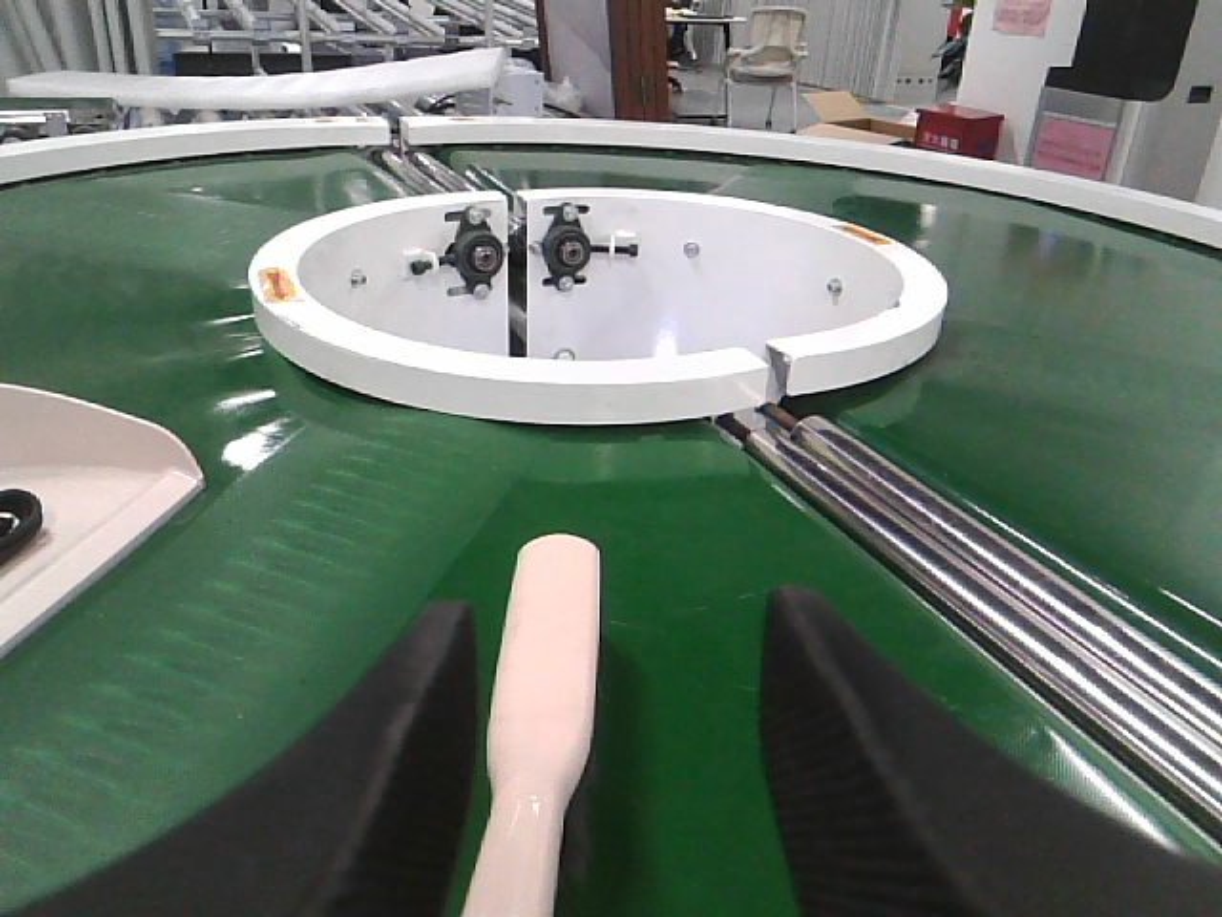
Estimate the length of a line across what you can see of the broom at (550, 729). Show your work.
Physical span ≈ 3.6 cm
Opposite edges: (490, 721), (592, 735)
Span in pixels = √((592 − 490)² + (735 − 721)²) = 103 px
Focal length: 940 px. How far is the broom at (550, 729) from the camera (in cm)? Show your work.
Depth = focal length × physical span ÷ span in pixels = 940 × 3.6 ÷ 103 = 32.9 cm
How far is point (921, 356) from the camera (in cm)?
83.0
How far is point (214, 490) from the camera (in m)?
0.569
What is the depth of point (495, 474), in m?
0.600
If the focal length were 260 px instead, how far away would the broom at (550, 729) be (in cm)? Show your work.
Depth = focal length × physical span ÷ span in pixels = 260 × 3.6 ÷ 103 = 9.1 cm
